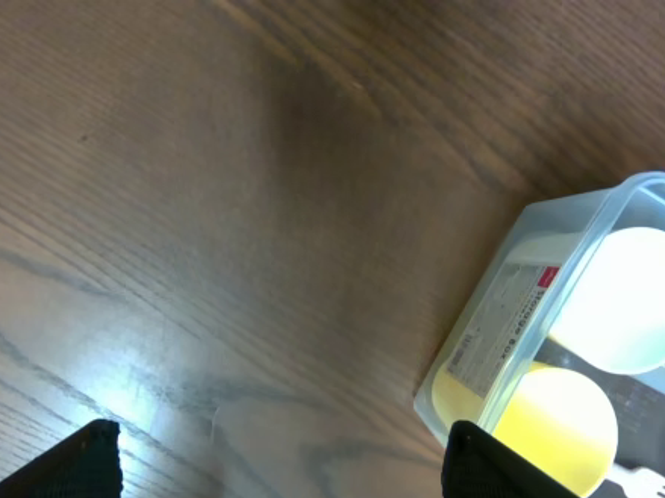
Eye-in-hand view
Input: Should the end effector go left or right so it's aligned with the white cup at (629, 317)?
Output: That's right.
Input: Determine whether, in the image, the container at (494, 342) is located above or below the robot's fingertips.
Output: The container at (494, 342) appears above the robot's fingertips in the image.
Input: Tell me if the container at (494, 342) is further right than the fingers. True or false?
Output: True
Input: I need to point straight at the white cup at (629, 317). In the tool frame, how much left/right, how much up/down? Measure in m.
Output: Aligning the claw with the white cup at (629, 317) in gripper coordinates takes 0.181 m to the right and 0.057 m down.
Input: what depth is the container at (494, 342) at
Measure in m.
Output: That's 0.267 m.
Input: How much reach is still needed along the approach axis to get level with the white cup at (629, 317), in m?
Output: 0.143 m ahead.
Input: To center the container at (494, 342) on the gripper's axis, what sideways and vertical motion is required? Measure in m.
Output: It's 0.120 m to the right and 0.080 m down in the gripper's frame.
